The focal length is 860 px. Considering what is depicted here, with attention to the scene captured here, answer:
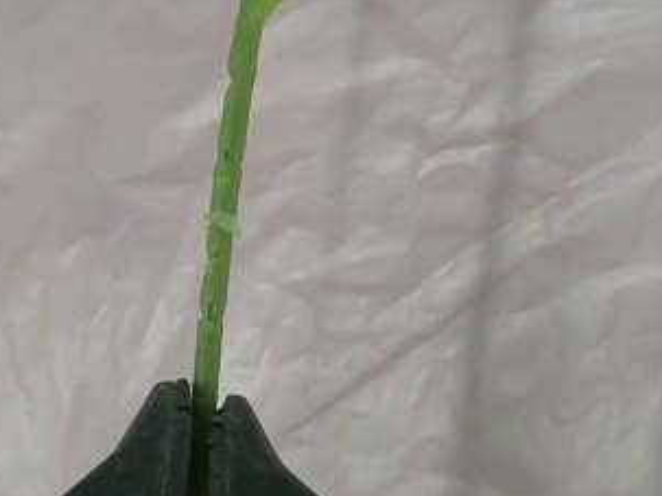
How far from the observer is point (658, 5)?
0.891 feet

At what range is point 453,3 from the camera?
303 mm

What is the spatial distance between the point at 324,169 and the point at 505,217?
6.8 centimetres

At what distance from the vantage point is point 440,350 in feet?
0.876

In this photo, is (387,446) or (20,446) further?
(20,446)

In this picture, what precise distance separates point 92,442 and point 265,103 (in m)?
0.143

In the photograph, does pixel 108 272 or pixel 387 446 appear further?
pixel 108 272

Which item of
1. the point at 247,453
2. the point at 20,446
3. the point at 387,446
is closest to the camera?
the point at 247,453

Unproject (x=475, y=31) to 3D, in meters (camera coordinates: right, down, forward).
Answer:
(0.046, -0.071, 0.296)

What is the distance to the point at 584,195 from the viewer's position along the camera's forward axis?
26.4 centimetres

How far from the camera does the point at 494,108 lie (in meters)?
0.285

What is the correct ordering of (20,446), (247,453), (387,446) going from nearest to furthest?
(247,453) < (387,446) < (20,446)

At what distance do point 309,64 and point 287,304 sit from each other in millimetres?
92

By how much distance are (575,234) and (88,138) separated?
0.203 metres

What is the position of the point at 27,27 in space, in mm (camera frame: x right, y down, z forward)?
(-142, -103, 392)

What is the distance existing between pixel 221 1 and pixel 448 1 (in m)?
0.098

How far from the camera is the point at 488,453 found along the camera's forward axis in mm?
251

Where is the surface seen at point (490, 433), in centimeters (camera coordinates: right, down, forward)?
(4.6, 5.4, 25.3)

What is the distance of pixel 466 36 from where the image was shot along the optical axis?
11.71 inches

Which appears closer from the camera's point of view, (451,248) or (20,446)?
(451,248)

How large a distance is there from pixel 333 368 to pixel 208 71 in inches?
5.36

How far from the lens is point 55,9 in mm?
391

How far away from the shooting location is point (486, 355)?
10.24 inches
